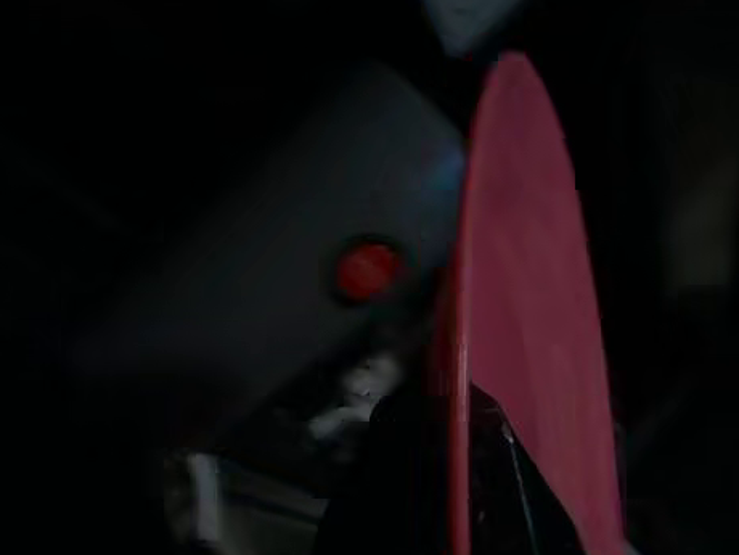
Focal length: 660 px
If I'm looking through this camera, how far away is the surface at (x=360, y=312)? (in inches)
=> about 14.8 in
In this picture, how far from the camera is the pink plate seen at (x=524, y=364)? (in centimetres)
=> about 18.5 cm
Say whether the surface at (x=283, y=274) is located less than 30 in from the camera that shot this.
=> yes
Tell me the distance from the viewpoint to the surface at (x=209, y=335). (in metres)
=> about 0.355 m
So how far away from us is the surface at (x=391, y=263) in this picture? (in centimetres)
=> about 35.7 cm
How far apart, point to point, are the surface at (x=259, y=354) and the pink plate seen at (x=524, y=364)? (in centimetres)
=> about 21.3 cm
